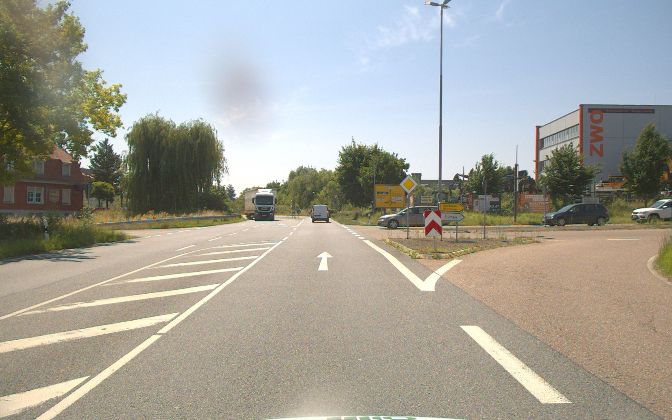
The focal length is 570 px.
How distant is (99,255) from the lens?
18.3 m

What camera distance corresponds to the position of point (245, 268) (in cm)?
1439

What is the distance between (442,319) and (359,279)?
4.26 meters

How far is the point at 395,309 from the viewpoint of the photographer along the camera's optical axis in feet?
28.4

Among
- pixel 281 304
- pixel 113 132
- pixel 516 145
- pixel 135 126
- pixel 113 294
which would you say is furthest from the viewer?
pixel 135 126

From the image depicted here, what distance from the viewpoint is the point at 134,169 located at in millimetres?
78342

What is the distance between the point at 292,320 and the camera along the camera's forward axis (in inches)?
307

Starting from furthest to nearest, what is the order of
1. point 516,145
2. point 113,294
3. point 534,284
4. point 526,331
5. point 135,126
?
point 135,126 → point 516,145 → point 534,284 → point 113,294 → point 526,331

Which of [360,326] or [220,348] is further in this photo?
[360,326]

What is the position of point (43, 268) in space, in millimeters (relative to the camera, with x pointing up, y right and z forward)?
(-1591, -8055, 15287)

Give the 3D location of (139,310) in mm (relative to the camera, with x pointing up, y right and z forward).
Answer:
(-1512, -3065, 8592)

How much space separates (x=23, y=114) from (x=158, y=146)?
56.8 meters

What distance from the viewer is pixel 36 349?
6.29 meters

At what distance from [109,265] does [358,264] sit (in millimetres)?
6720

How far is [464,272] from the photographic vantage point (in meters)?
13.3

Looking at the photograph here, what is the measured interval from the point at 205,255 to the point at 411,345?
41.5 feet

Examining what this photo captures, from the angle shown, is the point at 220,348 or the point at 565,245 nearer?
the point at 220,348

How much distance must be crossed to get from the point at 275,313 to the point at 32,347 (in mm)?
3227

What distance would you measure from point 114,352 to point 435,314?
14.3 ft

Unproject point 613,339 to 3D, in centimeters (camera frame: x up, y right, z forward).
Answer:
(-151, 324, 675)

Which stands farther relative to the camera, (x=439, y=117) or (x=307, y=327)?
(x=439, y=117)

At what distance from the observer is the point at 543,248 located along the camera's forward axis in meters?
21.1

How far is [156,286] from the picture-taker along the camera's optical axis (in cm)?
1124
